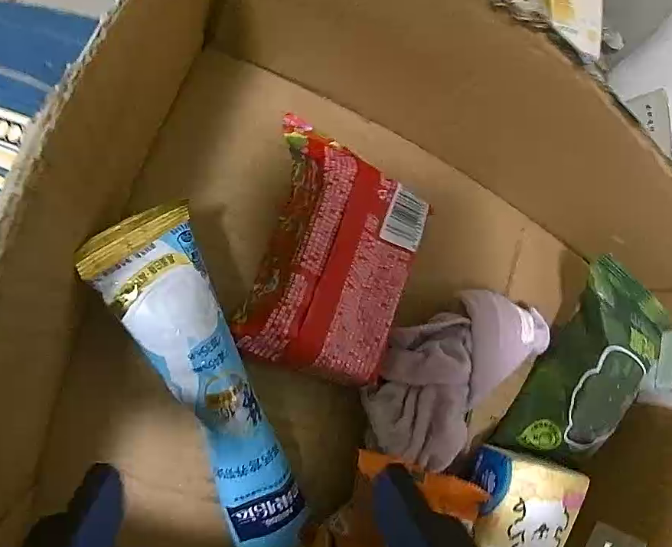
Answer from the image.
Operator: Which is at less depth: pixel x=161, y=397 or pixel x=154, y=226?
Robot: Pixel x=154, y=226
Operator: depth of the lilac cloth
(Unit: centimeters)
Robot: 20 cm
Operator: Give an estimate of the distance between pixel x=396, y=502 and the green pouch located at x=594, y=382. (Unit: centimeters)
Robot: 18 cm
Operator: Say the depth of pixel x=590, y=407. (Unit: centimeters)
Robot: 22 cm
Operator: What is the depth value of the cardboard box located at x=318, y=24? (Unit: centimeters)
Robot: 18 cm
